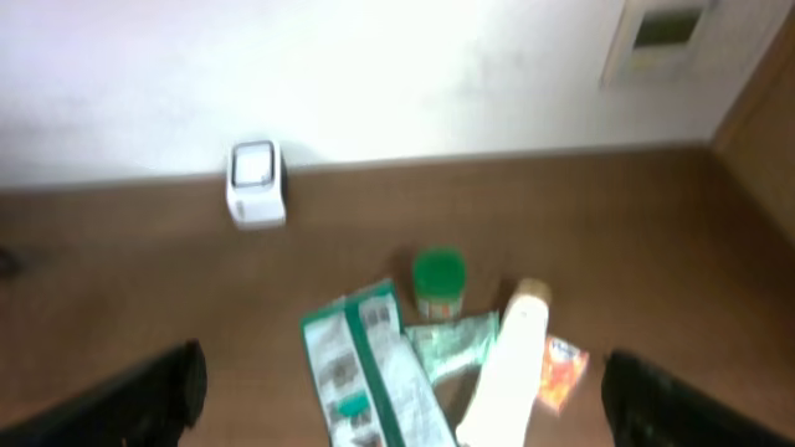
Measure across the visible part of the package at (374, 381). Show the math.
Actual span ≈ 13.0 cm
Endpoints: (321, 402), (419, 364)
Apparent span = sqrt((419 - 321)^2 + (402 - 364)^2) = 105 px
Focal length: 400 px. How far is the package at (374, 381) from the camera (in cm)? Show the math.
Distance = focal length * actual span / apparent span = 400 * 13.0 / 105 = 49.5 cm
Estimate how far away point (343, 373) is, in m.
0.494
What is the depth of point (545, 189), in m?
0.688
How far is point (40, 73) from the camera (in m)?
0.630
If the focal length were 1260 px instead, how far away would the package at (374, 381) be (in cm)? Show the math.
Distance = focal length * actual span / apparent span = 1260 * 13.0 / 105 = 156.0 cm
